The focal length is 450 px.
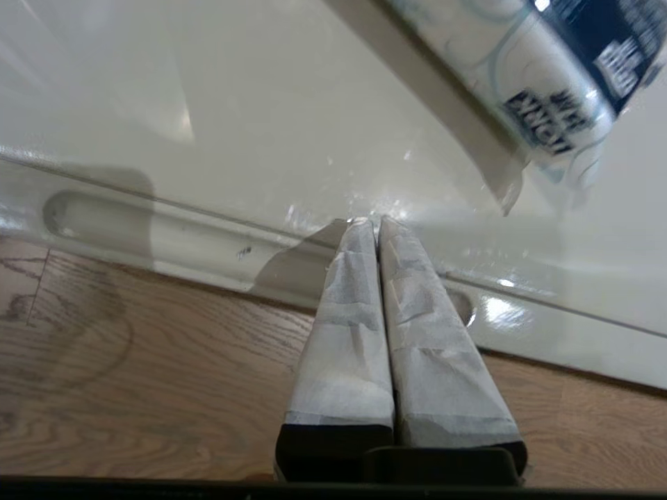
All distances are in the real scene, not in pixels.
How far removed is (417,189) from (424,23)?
0.05m

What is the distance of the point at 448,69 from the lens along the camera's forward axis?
0.466 ft

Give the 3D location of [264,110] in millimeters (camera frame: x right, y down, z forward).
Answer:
(-21, -42, 138)

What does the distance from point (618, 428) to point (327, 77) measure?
1.05 metres

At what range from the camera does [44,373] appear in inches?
25.90

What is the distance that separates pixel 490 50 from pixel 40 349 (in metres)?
0.75

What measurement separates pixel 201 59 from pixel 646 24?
11.9 centimetres

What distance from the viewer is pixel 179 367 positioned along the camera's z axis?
705 mm

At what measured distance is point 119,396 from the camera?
0.68m

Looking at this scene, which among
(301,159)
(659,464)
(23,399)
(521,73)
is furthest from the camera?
(659,464)

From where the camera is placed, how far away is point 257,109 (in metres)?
0.14

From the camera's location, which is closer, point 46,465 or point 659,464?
point 46,465

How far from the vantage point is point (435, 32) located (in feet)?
0.40

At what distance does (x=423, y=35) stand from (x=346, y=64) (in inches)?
0.97

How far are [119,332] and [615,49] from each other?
72.2 centimetres

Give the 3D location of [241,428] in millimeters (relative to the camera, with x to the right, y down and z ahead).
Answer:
(-148, 289, 724)

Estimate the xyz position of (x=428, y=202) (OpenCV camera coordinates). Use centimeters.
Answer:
(3.1, -1.6, 15.0)

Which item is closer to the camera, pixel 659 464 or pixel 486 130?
pixel 486 130

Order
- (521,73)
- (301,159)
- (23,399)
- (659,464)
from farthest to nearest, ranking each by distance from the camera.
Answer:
(659,464)
(23,399)
(301,159)
(521,73)

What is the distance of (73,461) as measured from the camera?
661 millimetres

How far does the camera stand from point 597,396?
89.9 centimetres

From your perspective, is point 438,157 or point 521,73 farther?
point 438,157

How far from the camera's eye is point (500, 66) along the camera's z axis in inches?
4.52
